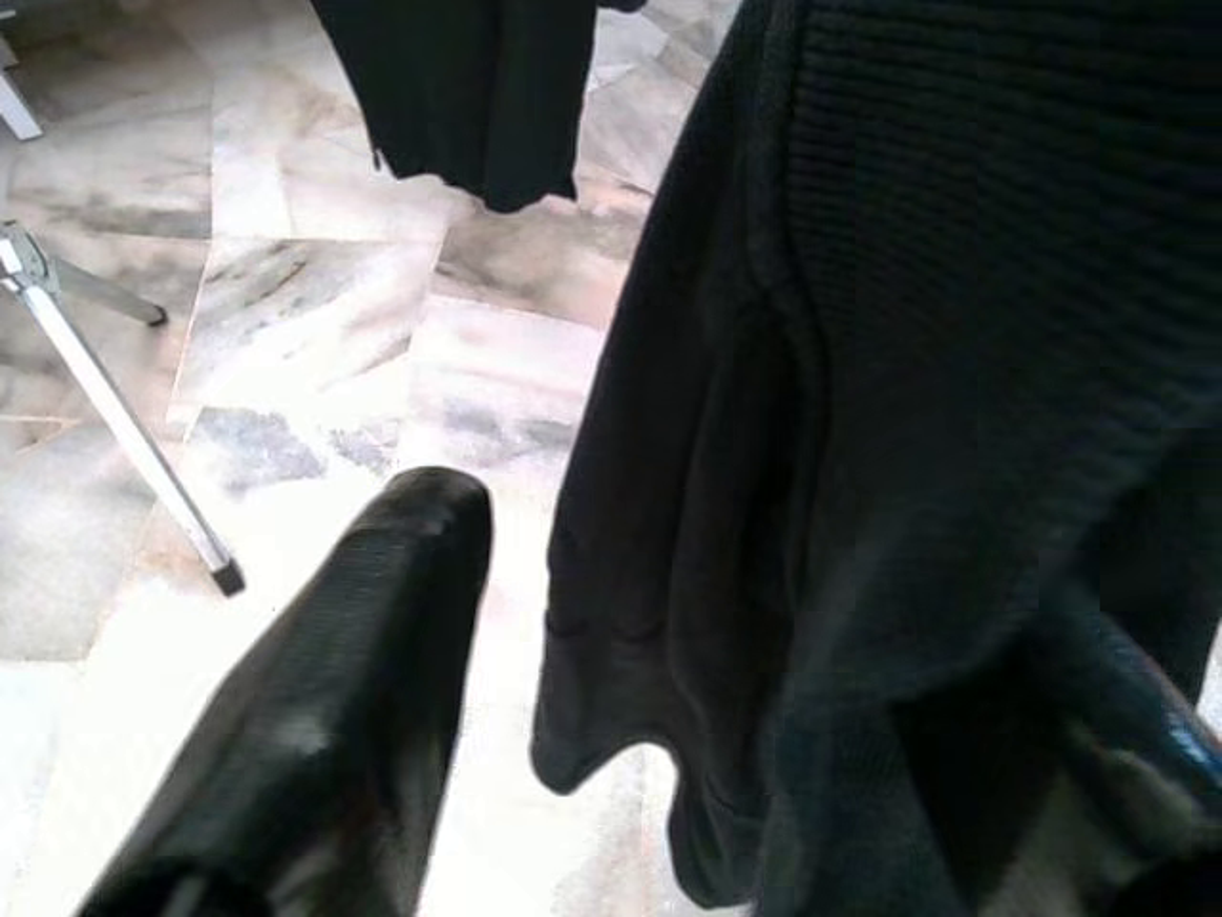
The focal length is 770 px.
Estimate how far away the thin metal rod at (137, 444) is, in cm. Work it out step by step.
Real span ≈ 31.8 cm
Edges: (31, 286), (221, 568)
Span in pixels = sqrt((221 - 31)^2 + (568 - 286)^2) = 340 px
Distance = focal length * real span / span in pixels = 770 * 31.8 / 340 = 72.0 cm
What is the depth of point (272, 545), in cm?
85.8
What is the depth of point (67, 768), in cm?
73.1
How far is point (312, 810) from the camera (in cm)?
6.6
